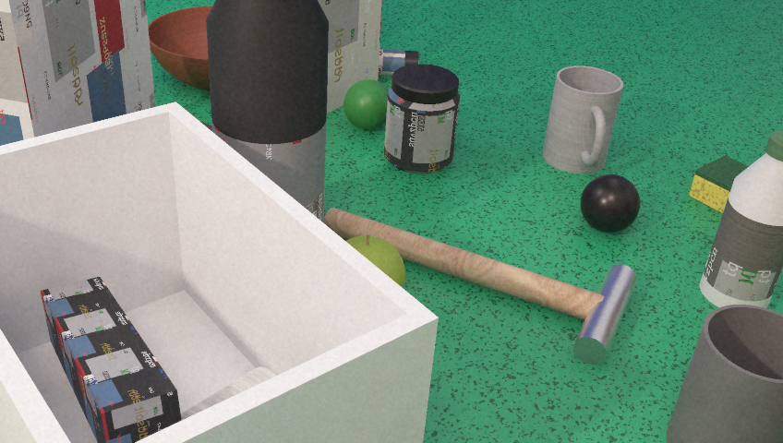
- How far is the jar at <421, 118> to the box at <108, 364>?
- about 45.4 centimetres
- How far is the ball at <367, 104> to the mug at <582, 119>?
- about 23.3 centimetres
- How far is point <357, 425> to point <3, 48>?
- about 39.7 centimetres
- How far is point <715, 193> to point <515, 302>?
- about 28.2 centimetres
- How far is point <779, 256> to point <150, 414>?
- about 52.4 centimetres
